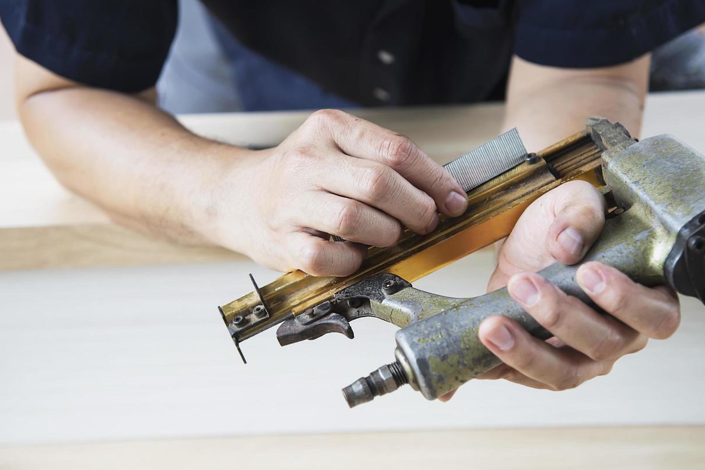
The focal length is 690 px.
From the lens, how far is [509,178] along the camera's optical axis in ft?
1.40

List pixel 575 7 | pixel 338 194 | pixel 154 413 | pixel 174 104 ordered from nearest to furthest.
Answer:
1. pixel 338 194
2. pixel 575 7
3. pixel 154 413
4. pixel 174 104

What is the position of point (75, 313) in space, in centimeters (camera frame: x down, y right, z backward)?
(7, -26, -66)

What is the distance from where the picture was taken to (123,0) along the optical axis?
63cm

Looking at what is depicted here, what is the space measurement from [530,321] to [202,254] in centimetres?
33

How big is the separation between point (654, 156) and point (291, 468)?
444 millimetres

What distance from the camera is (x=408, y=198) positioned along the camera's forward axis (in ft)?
1.33

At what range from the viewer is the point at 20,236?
0.62 m

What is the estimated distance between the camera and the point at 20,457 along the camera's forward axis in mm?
693

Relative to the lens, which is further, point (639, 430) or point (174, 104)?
point (174, 104)

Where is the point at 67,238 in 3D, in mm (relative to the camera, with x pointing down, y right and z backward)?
(3, -254, -622)

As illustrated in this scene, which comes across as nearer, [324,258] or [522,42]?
[324,258]

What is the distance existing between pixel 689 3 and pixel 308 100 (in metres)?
0.51

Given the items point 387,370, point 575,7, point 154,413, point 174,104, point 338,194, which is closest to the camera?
point 387,370

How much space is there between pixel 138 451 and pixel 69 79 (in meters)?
0.36

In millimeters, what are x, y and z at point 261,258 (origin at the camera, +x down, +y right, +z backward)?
(17, -65, -492)

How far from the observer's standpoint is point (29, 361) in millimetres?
681

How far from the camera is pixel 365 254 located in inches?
16.9

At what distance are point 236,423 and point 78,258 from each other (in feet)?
0.73

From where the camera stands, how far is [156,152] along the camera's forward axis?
588mm

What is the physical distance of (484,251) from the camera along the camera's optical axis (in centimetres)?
59

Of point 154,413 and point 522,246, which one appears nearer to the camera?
point 522,246

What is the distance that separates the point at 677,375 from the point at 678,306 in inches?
13.0
